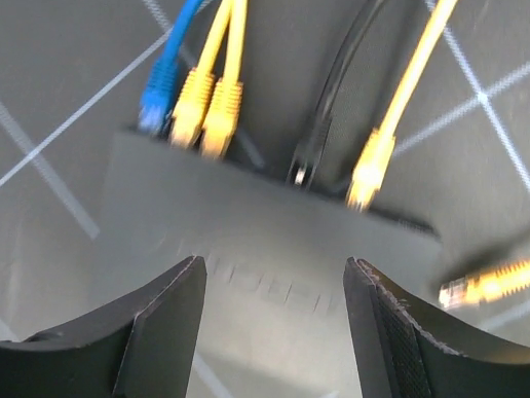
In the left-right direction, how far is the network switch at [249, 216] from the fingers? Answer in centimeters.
1.2 to the left
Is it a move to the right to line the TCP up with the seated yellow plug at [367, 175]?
Yes
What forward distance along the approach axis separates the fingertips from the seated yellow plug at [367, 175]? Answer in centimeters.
4.9
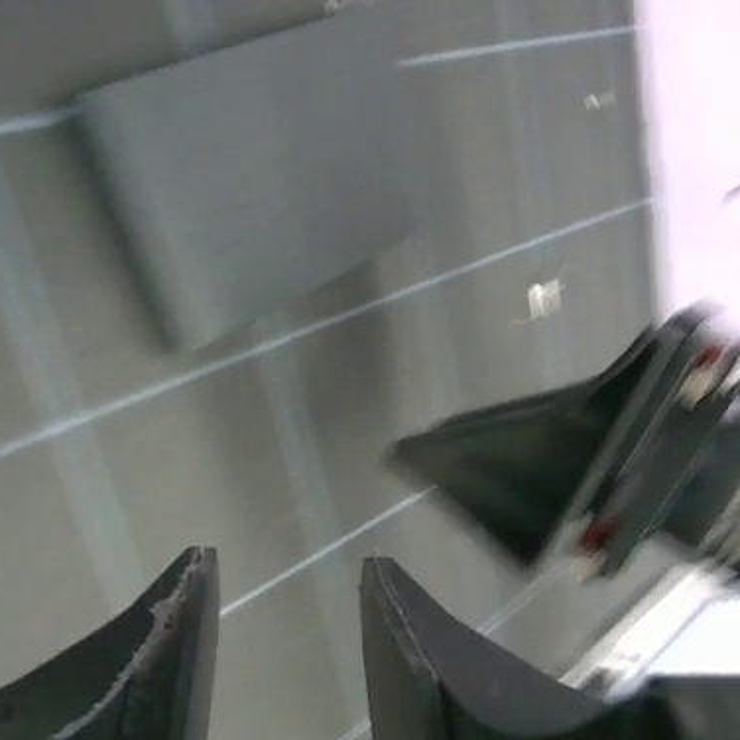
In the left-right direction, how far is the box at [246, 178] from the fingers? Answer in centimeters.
1.8 to the left
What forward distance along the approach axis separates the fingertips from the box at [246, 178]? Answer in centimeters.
20.6
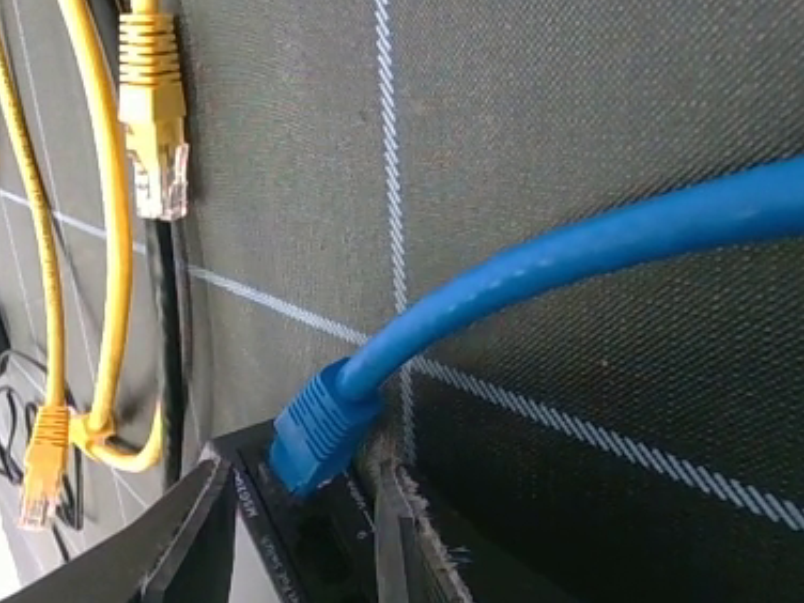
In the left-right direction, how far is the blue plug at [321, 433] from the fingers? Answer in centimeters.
0.3 to the right
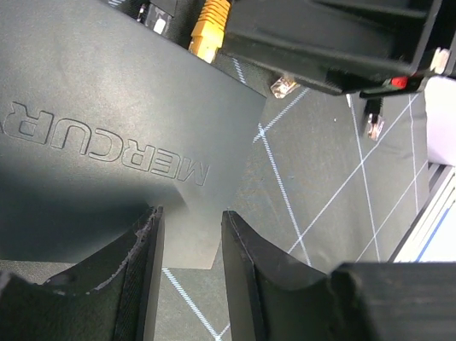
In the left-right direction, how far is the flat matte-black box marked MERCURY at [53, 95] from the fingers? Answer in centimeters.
4.7 to the left
